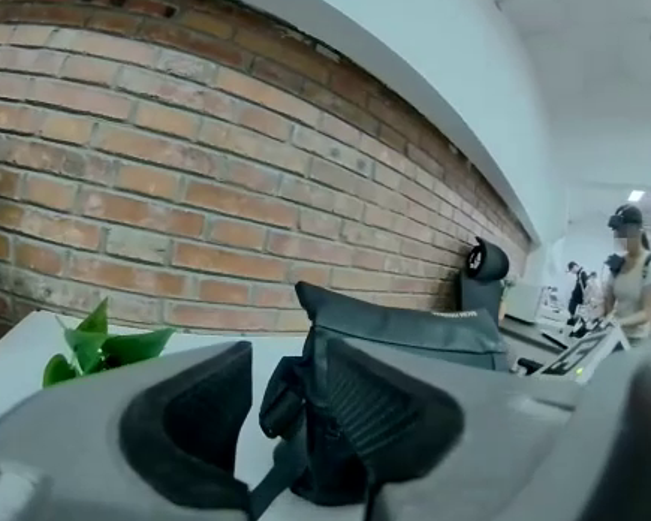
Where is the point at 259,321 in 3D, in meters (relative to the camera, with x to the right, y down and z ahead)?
(-0.143, 0.137, 0.483)

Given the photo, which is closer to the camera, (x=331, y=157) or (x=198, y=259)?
(x=198, y=259)

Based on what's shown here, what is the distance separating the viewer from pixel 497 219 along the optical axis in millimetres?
1186

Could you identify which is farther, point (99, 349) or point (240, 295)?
point (240, 295)

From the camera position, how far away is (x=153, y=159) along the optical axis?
0.294m

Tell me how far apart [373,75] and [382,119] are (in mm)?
125

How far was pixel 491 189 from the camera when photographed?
3.435 feet

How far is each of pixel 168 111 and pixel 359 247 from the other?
0.527 metres

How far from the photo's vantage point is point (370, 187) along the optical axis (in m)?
0.573

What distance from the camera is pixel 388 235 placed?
0.650 metres

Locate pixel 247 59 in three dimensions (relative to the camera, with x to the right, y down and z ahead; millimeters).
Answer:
(-145, -403, 331)

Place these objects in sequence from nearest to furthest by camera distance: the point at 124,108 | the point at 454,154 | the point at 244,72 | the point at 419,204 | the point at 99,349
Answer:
the point at 99,349 < the point at 124,108 < the point at 244,72 < the point at 419,204 < the point at 454,154

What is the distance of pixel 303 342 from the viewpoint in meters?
0.550

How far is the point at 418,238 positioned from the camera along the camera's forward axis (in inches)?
29.04

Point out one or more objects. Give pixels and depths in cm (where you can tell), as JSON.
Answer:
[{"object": "person", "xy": [629, 274]}, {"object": "bag", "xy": [415, 331], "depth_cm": 24.3}]

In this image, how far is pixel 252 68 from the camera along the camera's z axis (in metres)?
0.342

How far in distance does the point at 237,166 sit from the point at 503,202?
4.980ft

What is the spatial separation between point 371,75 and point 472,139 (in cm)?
40.0
